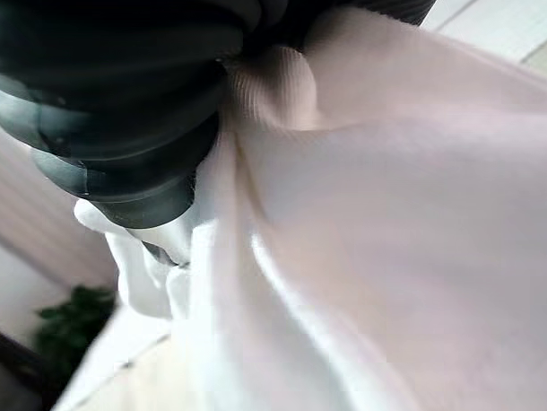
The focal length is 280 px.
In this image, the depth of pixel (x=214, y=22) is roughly 2.1 in.
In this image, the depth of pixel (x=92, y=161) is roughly 2.4 in.
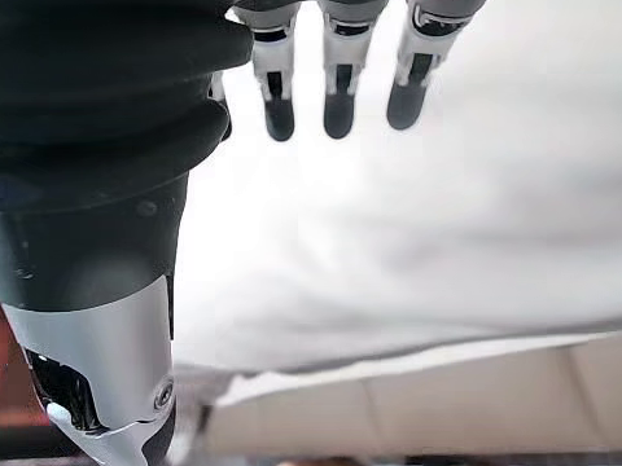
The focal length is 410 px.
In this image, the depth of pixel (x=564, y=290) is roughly 11.2 in.
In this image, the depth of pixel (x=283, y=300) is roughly 15.3 in.
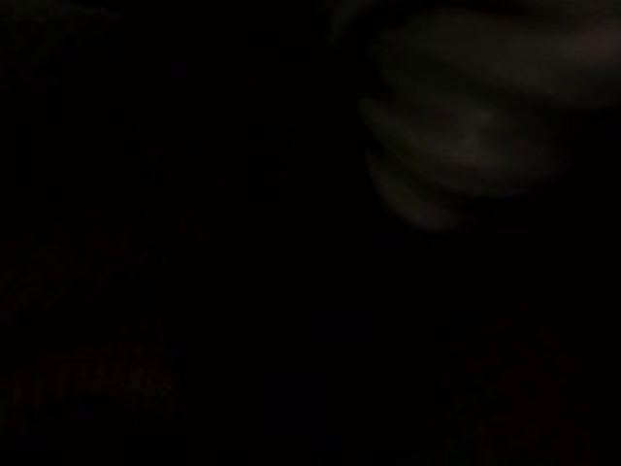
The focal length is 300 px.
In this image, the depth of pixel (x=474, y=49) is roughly 2.0 in.
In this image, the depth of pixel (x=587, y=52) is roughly 1.7 in.
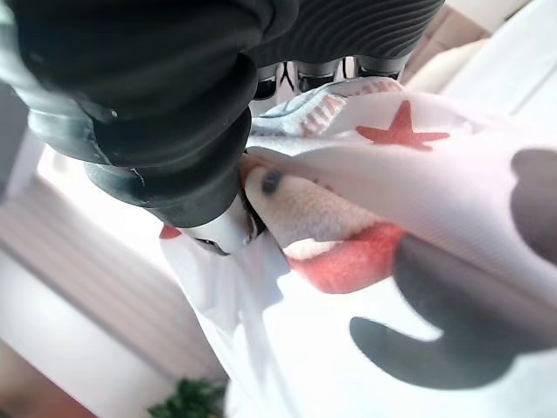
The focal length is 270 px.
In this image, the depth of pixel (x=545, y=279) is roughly 2.8 in.
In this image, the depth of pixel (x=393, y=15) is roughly 3.1 in.
